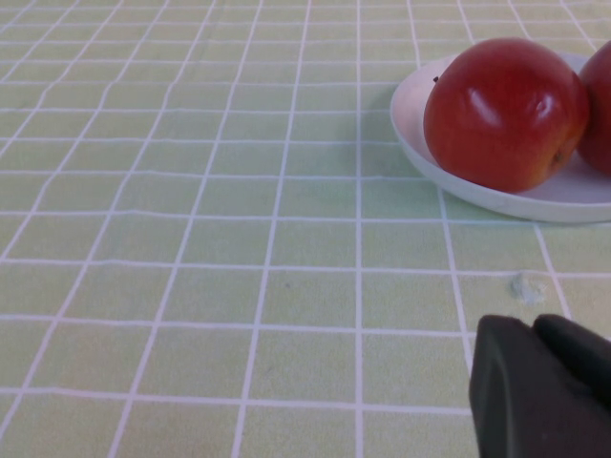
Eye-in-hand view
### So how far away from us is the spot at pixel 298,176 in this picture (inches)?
Approximately 14.2 inches.

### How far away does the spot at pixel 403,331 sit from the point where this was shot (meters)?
Approximately 0.266 meters.

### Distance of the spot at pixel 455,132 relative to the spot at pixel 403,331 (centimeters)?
Approximately 11.0 centimeters.

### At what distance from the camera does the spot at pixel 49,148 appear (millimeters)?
Approximately 396 millimeters.

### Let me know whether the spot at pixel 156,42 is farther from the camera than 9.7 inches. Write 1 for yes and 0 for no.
1

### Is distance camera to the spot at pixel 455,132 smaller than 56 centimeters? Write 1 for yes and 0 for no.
1

